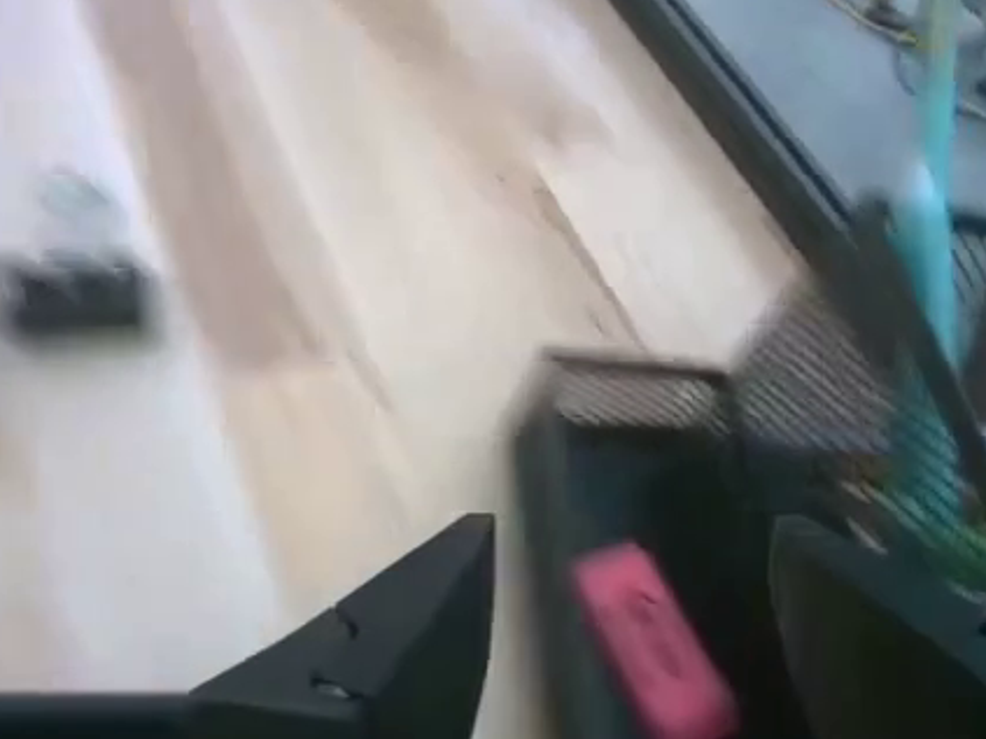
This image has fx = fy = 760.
The organizer at 796,432 stays put; if you carried the pink eraser there, would you move it right or left across the image?
[A] left
[B] right
Answer: B
For reaching the organizer at 796,432, does the pink eraser go up or down in the picture?
[A] down
[B] up
Answer: B
